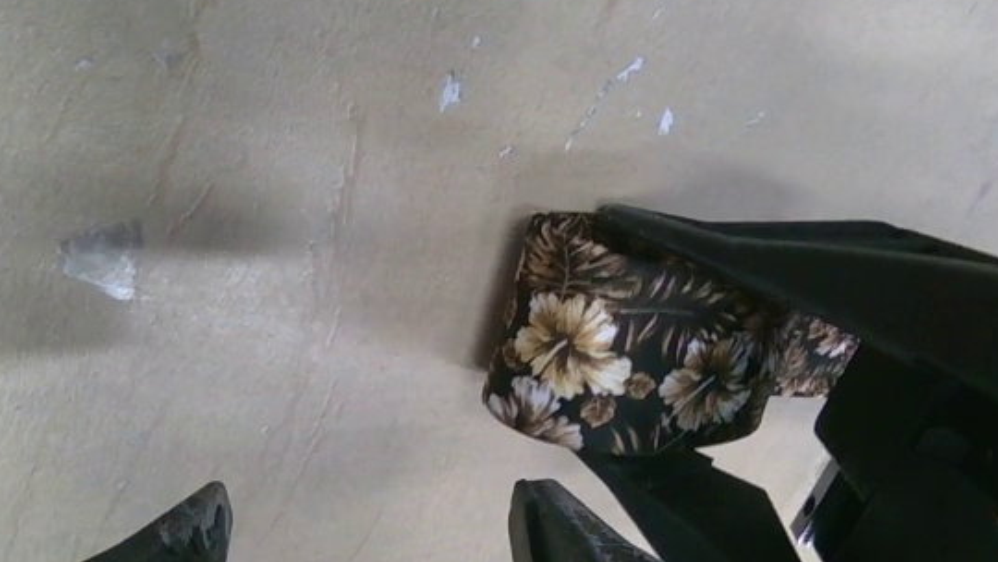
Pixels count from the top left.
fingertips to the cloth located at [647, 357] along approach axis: 2in.
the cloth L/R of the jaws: Right.
